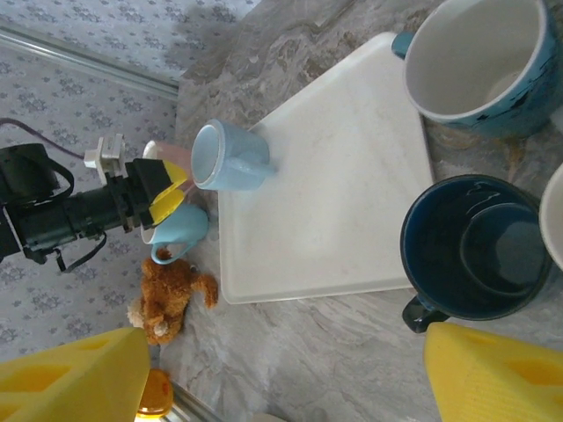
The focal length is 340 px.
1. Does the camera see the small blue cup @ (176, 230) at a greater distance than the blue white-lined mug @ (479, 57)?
yep
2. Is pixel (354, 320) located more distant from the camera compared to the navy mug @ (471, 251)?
yep
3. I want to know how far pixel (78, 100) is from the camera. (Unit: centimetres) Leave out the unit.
75.9
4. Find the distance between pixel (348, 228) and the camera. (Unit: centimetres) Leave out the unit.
38.9
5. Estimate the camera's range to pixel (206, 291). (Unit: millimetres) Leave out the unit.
600
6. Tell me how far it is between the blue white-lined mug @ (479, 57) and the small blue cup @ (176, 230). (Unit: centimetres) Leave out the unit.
51.2
